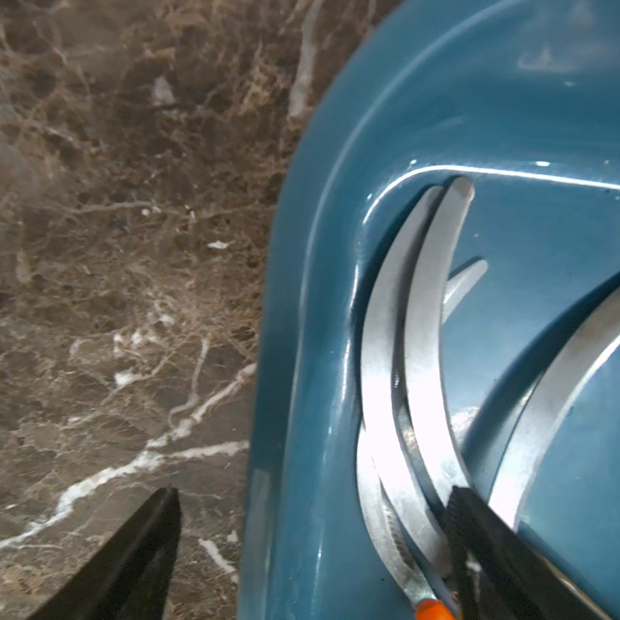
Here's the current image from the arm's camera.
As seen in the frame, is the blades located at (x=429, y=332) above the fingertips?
Yes.

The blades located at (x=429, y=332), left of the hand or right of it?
The answer is right.

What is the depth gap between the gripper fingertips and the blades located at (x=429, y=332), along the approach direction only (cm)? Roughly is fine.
5 cm in the pointing direction.

